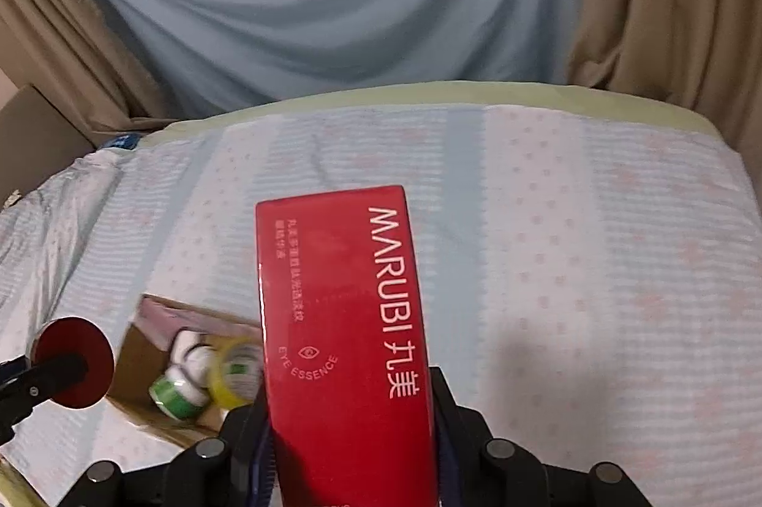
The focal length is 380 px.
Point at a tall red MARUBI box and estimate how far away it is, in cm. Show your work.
Pixel: (347, 353)
Edge pixels: (266, 388), (428, 371)
Size in the image = sqrt((428 - 266)^2 + (388 - 371)^2) = 163 px
Actual size ≈ 4.1 cm
Depth = focal length * actual size / size in the image = 380 * 4.1 / 163 = 9.6 cm
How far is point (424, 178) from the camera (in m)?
0.585
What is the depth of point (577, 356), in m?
0.389
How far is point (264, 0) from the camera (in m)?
0.782
